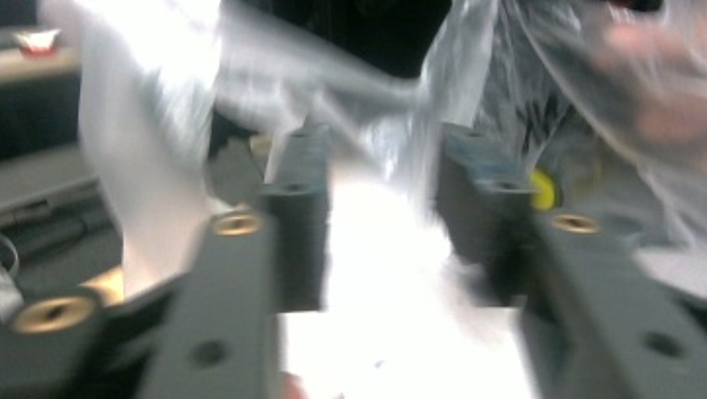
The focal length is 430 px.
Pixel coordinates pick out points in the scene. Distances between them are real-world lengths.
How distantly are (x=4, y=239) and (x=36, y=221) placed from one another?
21.6cm

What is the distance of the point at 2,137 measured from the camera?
1.435m

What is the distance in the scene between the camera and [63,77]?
0.944 metres

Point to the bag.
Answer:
(494, 81)

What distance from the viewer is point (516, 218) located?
3.25 inches

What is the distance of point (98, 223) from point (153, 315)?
6.365 feet

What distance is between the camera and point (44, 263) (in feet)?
4.998

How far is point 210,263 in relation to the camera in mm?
68

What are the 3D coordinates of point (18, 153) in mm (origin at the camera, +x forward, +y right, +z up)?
(1402, -1099, 152)

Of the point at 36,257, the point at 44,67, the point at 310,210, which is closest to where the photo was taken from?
the point at 310,210

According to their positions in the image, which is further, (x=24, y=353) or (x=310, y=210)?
(x=310, y=210)

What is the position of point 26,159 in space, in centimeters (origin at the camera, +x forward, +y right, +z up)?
(139.5, -106.8, 13.2)

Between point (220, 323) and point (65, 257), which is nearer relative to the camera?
point (220, 323)

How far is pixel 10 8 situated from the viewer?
1440 mm

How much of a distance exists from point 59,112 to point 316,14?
3.328ft

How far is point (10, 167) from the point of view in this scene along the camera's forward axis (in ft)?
4.487

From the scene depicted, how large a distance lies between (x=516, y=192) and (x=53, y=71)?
1.132 m

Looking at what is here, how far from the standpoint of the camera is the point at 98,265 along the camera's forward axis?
1535 mm
